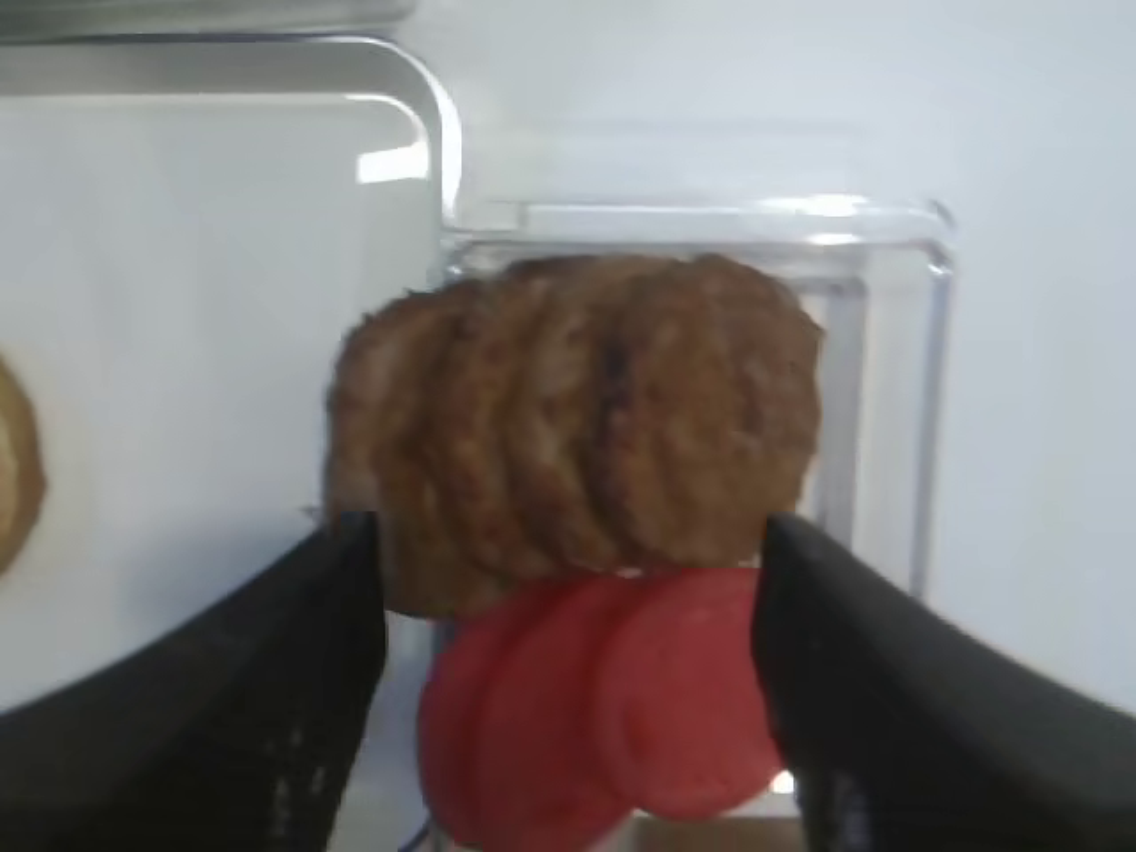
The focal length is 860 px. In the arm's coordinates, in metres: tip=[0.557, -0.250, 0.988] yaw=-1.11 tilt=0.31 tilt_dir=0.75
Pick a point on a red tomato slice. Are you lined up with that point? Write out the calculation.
Red tomato slice: pixel (684, 744)
Going straight down, the gripper lands at: (600, 473)
Offset right in the picture ≈ 0.023 m
Offset up in the picture ≈ -0.083 m
Picture right, in the arm's axes = (cos(yaw), sin(yaw)) = (cos(-1.11), sin(-1.11)) = (0.445, -0.896)
Picture up, in the arm's axes = (-sin(yaw), cos(yaw)) = (0.896, 0.445)
Move = offset right × picture right + offset up × picture up = 0.023 × (0.445, -0.896) + (-0.083) × (0.896, 0.445) = (-0.064, -0.058) m
New position = tip + move = (0.557, -0.250) + (-0.064, -0.058) = (0.493, -0.308) m
Distance to move = √((-0.064)² + (-0.058)²) = 0.086 m
Lined up (within 0.02 m)? 0.086 ≥ 0.02, so no
